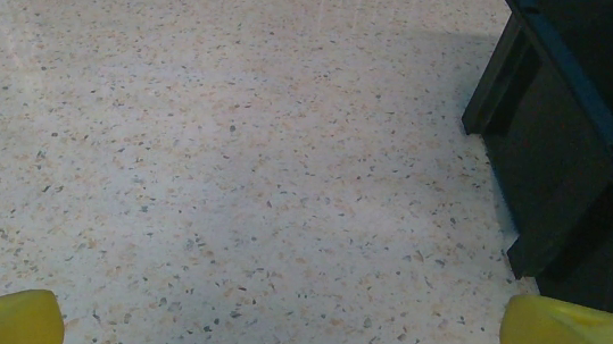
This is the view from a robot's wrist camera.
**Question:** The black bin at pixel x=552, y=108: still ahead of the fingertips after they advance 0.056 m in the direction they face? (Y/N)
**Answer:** Y

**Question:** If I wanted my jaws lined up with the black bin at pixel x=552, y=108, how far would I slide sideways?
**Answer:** right 0.115 m

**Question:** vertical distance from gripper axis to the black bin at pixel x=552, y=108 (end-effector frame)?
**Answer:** up 0.006 m

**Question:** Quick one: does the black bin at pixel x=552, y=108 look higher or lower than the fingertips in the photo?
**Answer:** higher

